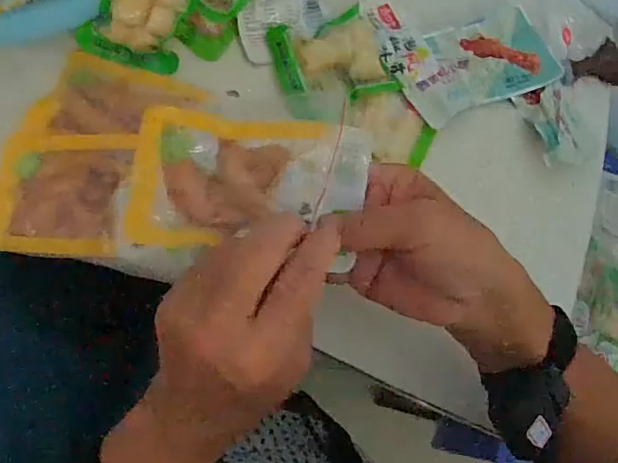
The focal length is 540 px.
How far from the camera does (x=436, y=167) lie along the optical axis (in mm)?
408

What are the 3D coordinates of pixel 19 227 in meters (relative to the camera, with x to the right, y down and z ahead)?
(-0.182, 0.000, 0.310)

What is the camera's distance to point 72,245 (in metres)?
0.32

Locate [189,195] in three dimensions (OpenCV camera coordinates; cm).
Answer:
(-6.7, -2.0, 30.1)

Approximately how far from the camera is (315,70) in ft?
1.26

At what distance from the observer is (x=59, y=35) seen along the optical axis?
0.34 m

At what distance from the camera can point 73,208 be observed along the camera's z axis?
31.4cm

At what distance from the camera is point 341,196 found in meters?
0.32

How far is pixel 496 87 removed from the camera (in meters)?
0.44

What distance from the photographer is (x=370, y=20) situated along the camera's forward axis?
0.41 m

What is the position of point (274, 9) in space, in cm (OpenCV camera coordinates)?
(-2.1, -17.1, 39.7)

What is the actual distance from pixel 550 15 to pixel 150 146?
418mm

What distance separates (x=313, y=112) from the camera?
391mm

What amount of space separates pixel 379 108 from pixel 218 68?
12.7cm
